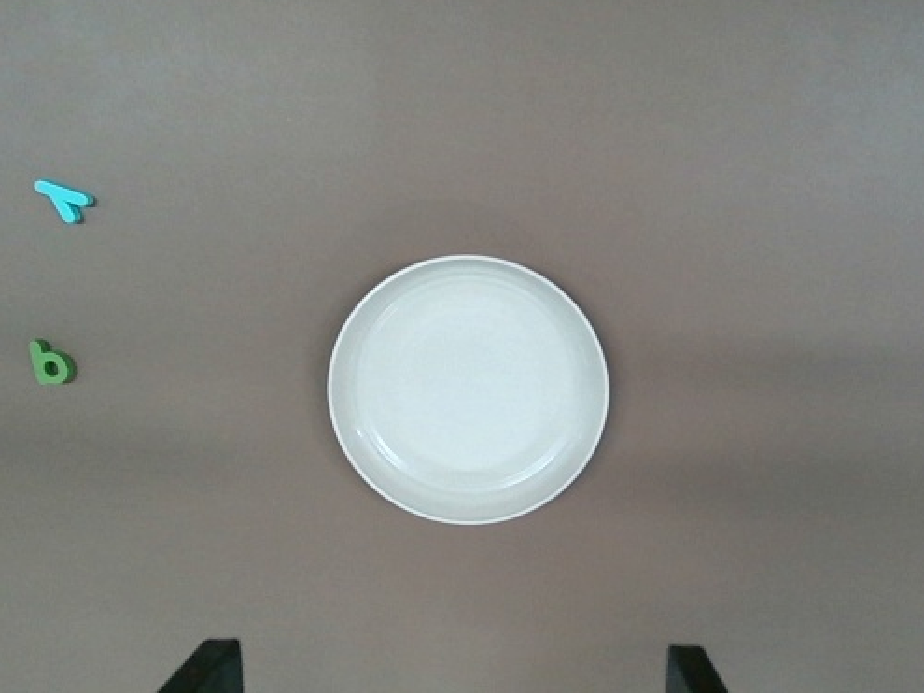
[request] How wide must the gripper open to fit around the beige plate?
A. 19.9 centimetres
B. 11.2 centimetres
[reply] A. 19.9 centimetres
